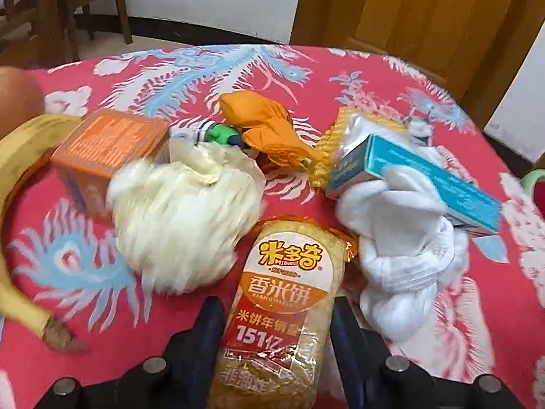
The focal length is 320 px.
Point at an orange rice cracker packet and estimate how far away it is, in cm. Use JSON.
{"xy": [273, 346], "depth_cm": 10.1}
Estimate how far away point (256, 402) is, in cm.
9.1
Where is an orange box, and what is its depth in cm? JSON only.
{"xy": [107, 140], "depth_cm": 13.1}
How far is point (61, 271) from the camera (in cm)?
13.4
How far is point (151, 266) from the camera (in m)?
0.113
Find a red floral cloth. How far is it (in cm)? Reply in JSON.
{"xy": [489, 320], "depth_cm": 15.8}
